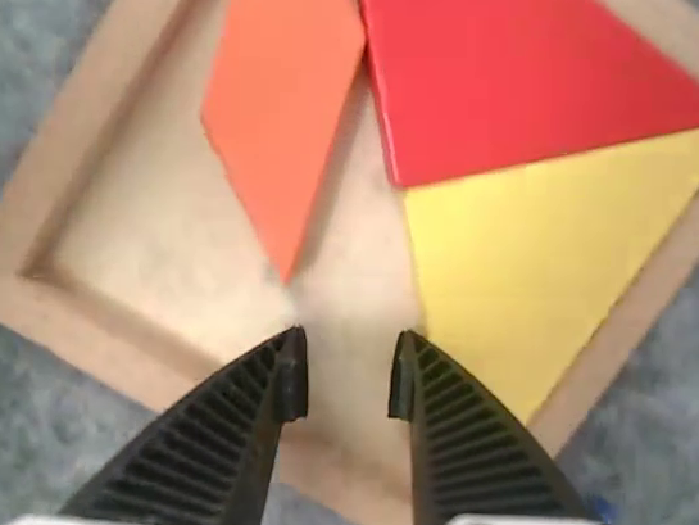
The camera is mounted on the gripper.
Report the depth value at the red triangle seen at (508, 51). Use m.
around 0.111 metres
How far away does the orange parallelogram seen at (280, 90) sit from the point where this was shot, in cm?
around 11.0 centimetres
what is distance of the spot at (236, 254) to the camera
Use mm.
around 122 millimetres
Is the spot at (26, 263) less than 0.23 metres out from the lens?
yes
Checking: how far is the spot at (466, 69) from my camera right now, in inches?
around 4.4 inches
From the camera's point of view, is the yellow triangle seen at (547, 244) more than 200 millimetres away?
no
